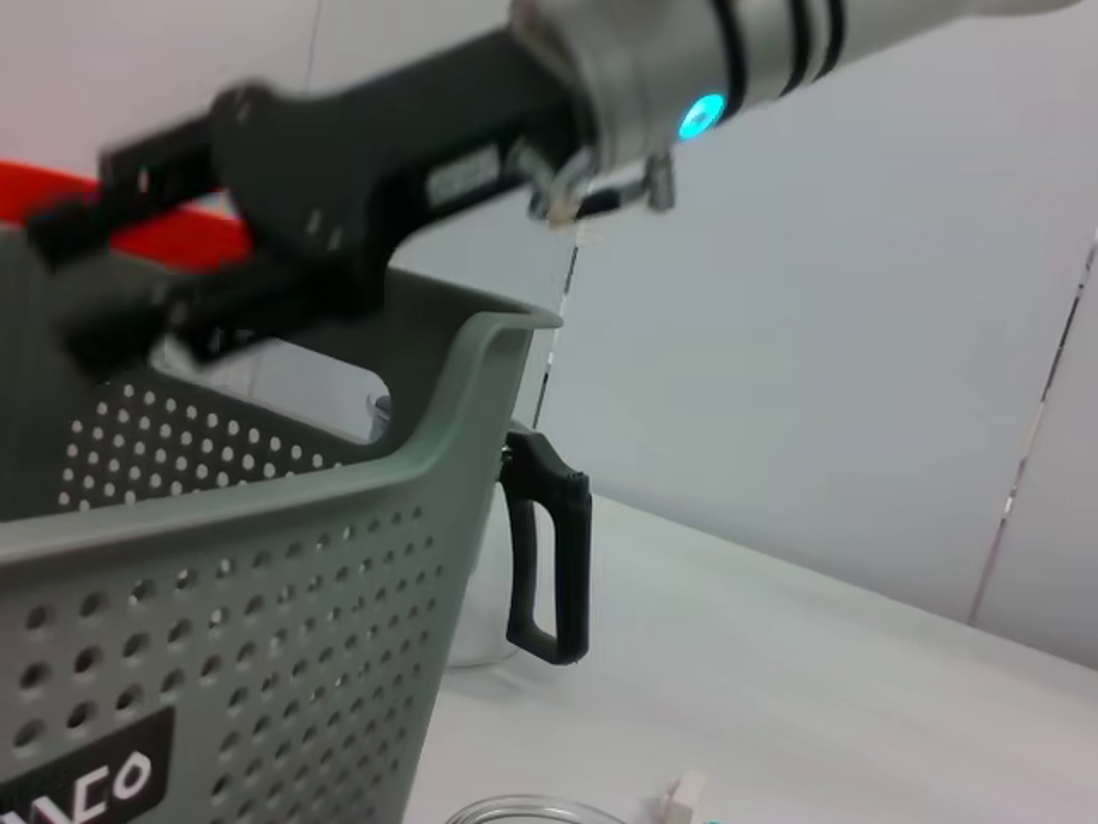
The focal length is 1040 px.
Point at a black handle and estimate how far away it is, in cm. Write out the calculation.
Position in the image: (536, 476)
Edge pixels: (542, 437), (554, 663)
Span in pixels = sqrt((554 - 542)^2 + (663 - 437)^2) = 226 px
Physical span: about 10.6 cm
Distance = focal length * physical span / span in pixels = 1040 * 10.6 / 226 = 48.8 cm
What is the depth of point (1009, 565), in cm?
77.4
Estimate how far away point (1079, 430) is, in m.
0.746
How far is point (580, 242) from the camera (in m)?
0.881
